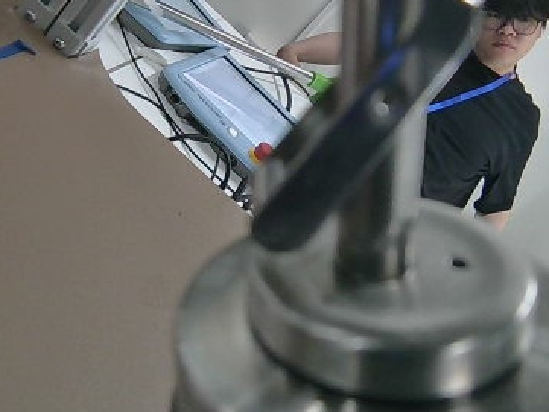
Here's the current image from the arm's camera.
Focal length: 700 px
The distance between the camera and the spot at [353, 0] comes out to 133 mm.
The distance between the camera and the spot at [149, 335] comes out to 454 mm.
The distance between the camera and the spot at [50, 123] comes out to 524 mm.
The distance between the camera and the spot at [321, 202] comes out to 138 mm.
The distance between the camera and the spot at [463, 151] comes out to 1673 mm.
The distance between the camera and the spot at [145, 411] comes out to 412 mm.
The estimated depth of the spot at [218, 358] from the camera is 143 mm.
